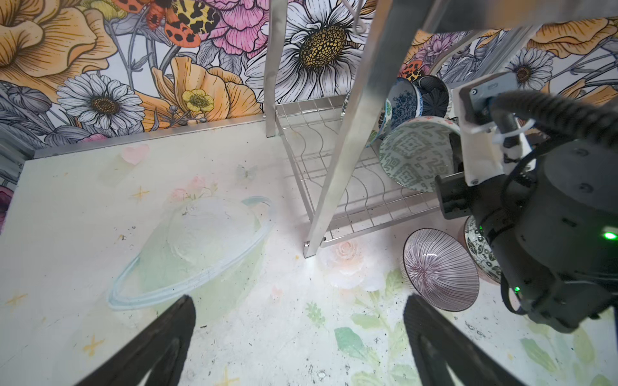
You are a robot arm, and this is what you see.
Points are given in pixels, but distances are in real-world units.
line length the point at (196, 35) to the point at (358, 84): 38.7 centimeters.
the point at (61, 251) depth from viewpoint: 34.2 centimeters.
lens-to-point at (379, 196) distance: 44.2 centimeters.
